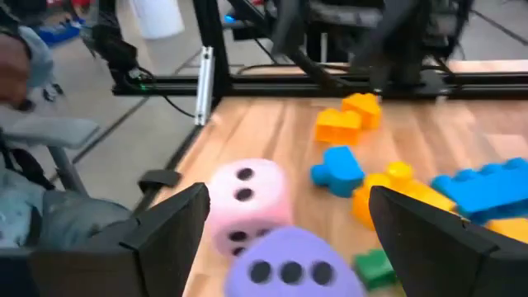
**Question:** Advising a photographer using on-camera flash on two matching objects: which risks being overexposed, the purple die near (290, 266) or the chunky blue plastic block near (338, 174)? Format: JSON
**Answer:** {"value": "the purple die"}

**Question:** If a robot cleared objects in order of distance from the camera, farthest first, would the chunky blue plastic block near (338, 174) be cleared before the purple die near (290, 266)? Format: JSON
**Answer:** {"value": "yes"}

